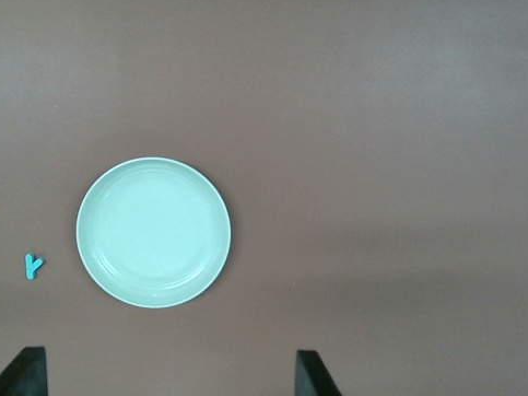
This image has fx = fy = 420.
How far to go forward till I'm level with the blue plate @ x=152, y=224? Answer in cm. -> 40 cm
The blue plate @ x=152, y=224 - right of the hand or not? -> no
